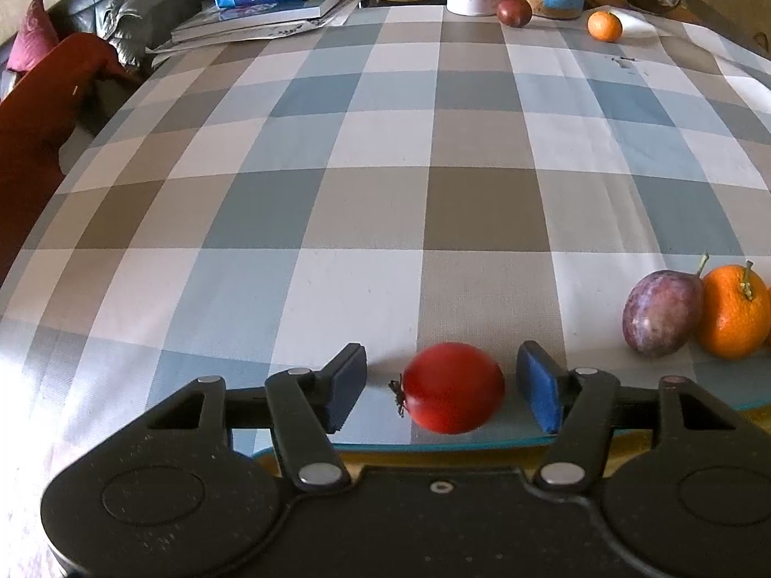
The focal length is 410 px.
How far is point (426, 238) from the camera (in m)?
0.204
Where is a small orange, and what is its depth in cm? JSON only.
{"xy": [603, 25], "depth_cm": 35.4}
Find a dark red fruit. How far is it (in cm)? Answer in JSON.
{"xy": [514, 10], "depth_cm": 35.9}
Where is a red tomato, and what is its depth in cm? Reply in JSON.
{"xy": [451, 387], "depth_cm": 12.9}
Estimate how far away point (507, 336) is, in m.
0.171
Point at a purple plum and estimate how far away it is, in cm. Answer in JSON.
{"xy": [660, 313], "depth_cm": 14.6}
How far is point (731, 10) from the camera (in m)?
1.187
